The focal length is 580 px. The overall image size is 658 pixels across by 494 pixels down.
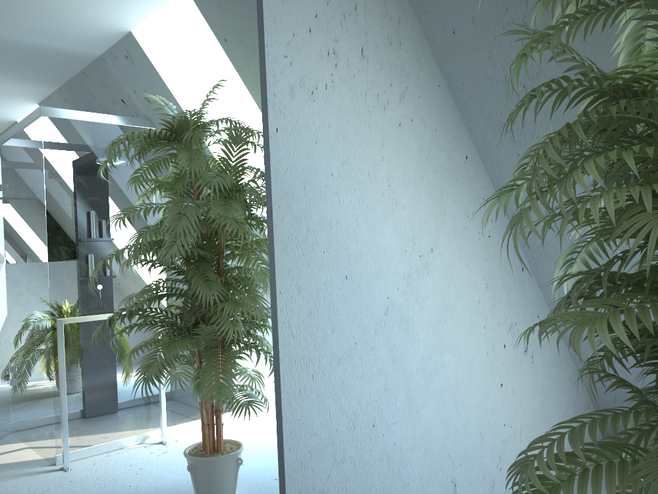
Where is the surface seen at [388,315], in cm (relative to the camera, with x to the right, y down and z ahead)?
(21, 24, 206)

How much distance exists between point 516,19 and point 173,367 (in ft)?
5.23

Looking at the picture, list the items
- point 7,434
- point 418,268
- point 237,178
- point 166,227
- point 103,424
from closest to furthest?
point 7,434, point 103,424, point 166,227, point 237,178, point 418,268

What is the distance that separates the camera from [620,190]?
3.32 ft

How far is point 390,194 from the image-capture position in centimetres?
209

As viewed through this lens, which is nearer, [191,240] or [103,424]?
[103,424]

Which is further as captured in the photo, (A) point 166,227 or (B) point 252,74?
(B) point 252,74

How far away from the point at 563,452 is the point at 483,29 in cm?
156

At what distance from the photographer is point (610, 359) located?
4.27ft

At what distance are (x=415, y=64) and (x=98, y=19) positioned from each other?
120 cm

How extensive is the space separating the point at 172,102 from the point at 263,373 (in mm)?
809

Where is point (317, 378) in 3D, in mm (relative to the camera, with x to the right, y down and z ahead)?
(-37, 413, 1834)

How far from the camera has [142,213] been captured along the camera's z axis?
4.91ft

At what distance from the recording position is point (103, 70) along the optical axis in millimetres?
1445

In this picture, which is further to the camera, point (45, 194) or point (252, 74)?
point (252, 74)

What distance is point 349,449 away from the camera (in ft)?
6.27

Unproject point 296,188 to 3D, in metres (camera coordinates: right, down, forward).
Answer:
(-0.10, -0.18, 1.81)

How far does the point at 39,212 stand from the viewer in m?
1.33

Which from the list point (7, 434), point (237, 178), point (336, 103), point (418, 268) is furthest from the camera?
point (418, 268)

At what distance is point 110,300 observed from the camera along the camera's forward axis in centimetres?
143

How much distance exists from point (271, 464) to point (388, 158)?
1.10 metres

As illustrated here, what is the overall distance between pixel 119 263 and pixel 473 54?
59.1 inches

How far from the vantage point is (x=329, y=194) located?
6.23ft
